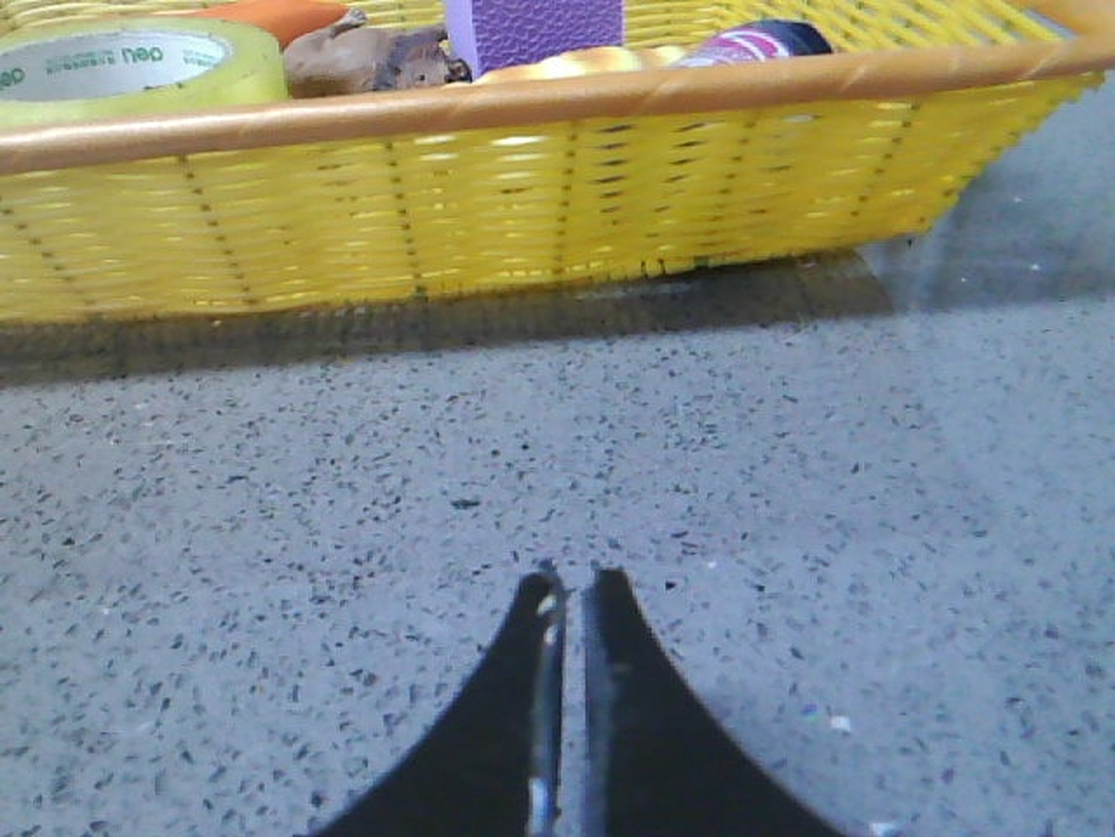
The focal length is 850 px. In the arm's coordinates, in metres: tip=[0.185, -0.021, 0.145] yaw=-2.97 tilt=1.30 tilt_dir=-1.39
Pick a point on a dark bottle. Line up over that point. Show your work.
Dark bottle: at (758, 42)
Going straight down, the gripper lands at: (583, 789)
Offset right in the image ≈ 0.065 m
Offset up in the image ≈ 0.200 m
Image right, in the arm's axes = (cos(yaw), sin(yaw)) = (cos(-2.97), sin(-2.97)) = (-0.985, -0.171)
Image up, in the arm's axes = (-sin(yaw), cos(yaw)) = (0.171, -0.985)
Move = offset right × image right + offset up × image up = 0.065 × (-0.985, -0.171) + 0.200 × (0.171, -0.985) = (-0.030, -0.208) m
New position = tip + move = (0.185, -0.021) + (-0.030, -0.208) = (0.155, -0.229) m
Distance to move = √((-0.030)² + (-0.208)²) = 0.210 m
Lined up already (within 0.02 m)? 0.210 ≥ 0.02, so no
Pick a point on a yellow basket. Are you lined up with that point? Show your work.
Yellow basket: at (525, 194)
Going straight down, the gripper lands at: (583, 789)
Offset right in the image ≈ -0.007 m
Offset up in the image ≈ 0.125 m
Image right, in the arm's axes = (cos(yaw), sin(yaw)) = (cos(-2.97), sin(-2.97)) = (-0.985, -0.171)
Image up, in the arm's axes = (-sin(yaw), cos(yaw)) = (0.171, -0.985)
Move = offset right × image right + offset up × image up = -0.007 × (-0.985, -0.171) + 0.125 × (0.171, -0.985) = (0.028, -0.122) m
New position = tip + move = (0.185, -0.021) + (0.028, -0.122) = (0.213, -0.143) m
Distance to move = √(0.028² + (-0.122)²) = 0.125 m
Lined up (within 0.02 m)? 0.125 ≥ 0.02, so no
